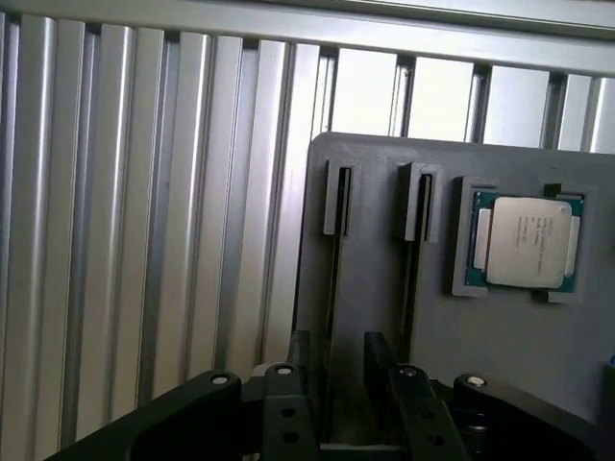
1. What is the true 3D distance from point column 560, row 186 to point column 404, row 188? (in centimeters)
7.7
2. How far from the camera would you say point column 404, row 188 is? (in centimeters)
17.8
3. distance camera point column 546, row 45
(in centimeters)
19.4
4. In this picture, how far from the camera is point column 285, row 174? (in centimeters)
19.7
5. What's the camera depth reading for point column 359, row 315? (in centimeters)
19.3
6. What is the depth value of point column 581, row 65? (in centimeters)
19.4
7. Under 33 cm from the camera, point column 375, row 36?
Yes
